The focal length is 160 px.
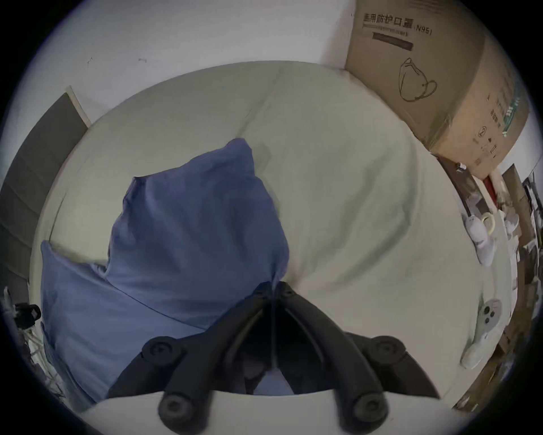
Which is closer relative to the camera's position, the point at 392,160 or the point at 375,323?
the point at 375,323

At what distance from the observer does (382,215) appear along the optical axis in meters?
0.142

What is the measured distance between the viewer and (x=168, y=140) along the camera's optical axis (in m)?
0.198

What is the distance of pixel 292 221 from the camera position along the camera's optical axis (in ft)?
0.456

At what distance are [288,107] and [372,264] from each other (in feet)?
0.847

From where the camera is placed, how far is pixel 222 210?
0.138 metres

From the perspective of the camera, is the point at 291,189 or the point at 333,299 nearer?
the point at 333,299

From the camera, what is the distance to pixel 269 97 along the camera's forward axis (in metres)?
0.248

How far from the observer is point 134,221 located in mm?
127

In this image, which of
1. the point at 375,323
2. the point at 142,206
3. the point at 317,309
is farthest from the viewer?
the point at 142,206

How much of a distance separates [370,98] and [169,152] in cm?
46.6

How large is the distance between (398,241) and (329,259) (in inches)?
3.22

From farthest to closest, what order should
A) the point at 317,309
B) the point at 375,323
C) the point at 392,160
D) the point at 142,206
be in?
1. the point at 392,160
2. the point at 142,206
3. the point at 375,323
4. the point at 317,309

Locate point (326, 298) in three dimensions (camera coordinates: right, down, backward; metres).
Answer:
(0.043, 0.063, -0.111)

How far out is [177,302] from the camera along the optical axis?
0.103 meters

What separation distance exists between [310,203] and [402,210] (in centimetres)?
11.4

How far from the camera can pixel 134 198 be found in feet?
0.447

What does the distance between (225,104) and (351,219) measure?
0.913ft

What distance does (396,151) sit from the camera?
19.2 centimetres

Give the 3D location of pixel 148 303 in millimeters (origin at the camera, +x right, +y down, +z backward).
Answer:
(-108, 76, -101)

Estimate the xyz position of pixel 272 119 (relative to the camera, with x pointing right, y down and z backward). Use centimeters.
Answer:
(0.1, -14.6, -21.0)

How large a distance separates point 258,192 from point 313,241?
0.067m

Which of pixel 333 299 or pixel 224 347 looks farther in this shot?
pixel 333 299
